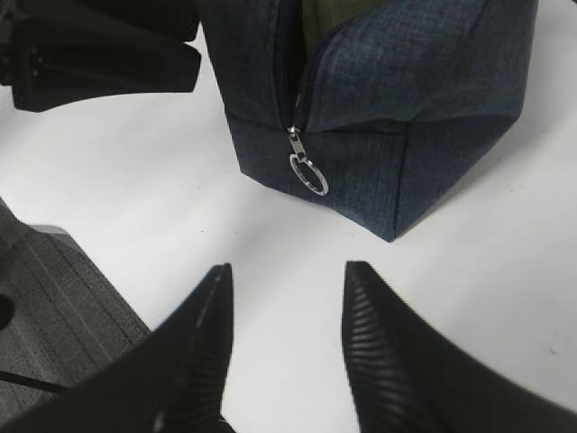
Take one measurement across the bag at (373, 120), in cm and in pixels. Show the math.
Physical size ≈ 15.3 cm
Opposite edges: (228, 120), (516, 120)
Apparent size = 516 - 228 = 288 px
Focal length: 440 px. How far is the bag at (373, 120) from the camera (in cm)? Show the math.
Distance = focal length × physical size / apparent size = 440 × 15.3 / 288 = 23.4 cm
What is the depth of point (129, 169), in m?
0.40
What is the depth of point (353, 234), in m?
0.30
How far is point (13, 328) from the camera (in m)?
1.33
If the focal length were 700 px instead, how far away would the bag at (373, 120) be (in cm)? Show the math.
Distance = focal length × physical size / apparent size = 700 × 15.3 / 288 = 37.2 cm
